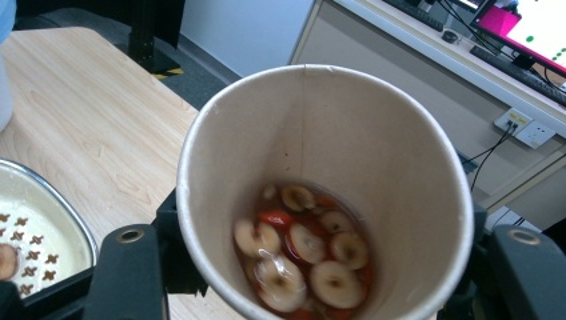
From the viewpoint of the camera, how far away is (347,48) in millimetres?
1340

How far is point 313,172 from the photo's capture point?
5.39 inches

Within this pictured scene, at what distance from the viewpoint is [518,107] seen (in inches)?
42.04

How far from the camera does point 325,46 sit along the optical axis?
139.2cm

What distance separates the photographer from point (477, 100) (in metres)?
1.143

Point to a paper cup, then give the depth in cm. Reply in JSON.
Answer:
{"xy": [321, 194], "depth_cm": 14.1}

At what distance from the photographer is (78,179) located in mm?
347

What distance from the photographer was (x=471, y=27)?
1.412 m

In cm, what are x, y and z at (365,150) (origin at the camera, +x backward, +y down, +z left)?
(-11.1, -0.4, -3.2)

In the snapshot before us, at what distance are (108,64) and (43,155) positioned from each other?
0.237 meters

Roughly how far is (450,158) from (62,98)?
1.698ft

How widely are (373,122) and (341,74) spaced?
0.020 meters

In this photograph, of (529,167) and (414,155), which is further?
(529,167)

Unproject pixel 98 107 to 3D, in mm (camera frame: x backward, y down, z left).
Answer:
(-439, -80, 280)

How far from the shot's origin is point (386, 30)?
1196mm

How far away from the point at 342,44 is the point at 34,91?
47.59 inches

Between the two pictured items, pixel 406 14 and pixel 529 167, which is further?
pixel 406 14

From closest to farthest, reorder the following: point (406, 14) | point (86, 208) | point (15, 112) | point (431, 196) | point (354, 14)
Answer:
point (431, 196), point (86, 208), point (15, 112), point (354, 14), point (406, 14)
